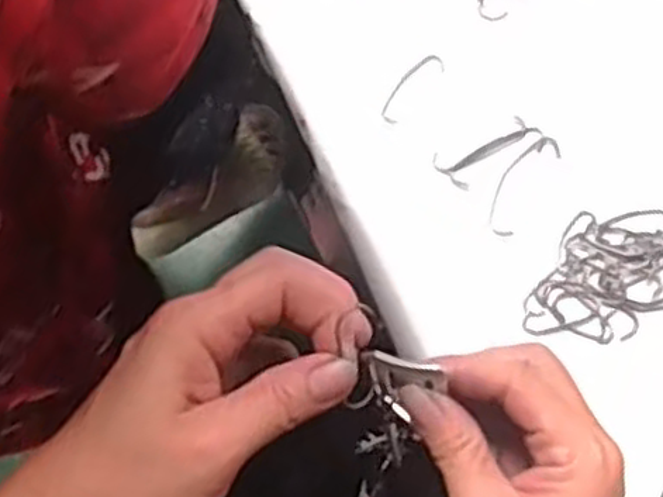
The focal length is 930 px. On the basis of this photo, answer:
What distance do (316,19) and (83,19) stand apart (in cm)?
20.6

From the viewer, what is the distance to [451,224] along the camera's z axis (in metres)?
0.413

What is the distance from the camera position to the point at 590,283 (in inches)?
15.69

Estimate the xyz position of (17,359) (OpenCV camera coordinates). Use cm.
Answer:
(-14.2, 5.1, 43.7)

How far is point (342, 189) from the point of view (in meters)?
0.424

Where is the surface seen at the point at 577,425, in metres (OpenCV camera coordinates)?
(0.086, 0.062, 0.320)

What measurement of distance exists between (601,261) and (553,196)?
0.036 meters

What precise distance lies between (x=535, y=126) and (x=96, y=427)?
23.7 centimetres

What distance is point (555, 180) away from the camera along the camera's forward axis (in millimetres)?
414

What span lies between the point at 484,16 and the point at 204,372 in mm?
235

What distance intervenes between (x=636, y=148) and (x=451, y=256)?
9.9 centimetres

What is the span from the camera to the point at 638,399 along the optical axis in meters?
0.382

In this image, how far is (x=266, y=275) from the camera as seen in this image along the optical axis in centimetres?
31.7

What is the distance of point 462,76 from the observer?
1.421ft

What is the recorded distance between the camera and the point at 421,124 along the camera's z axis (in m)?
0.426

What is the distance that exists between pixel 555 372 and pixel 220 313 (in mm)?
127

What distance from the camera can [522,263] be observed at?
404 millimetres

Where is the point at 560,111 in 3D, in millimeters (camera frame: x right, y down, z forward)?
(106, -63, 423)
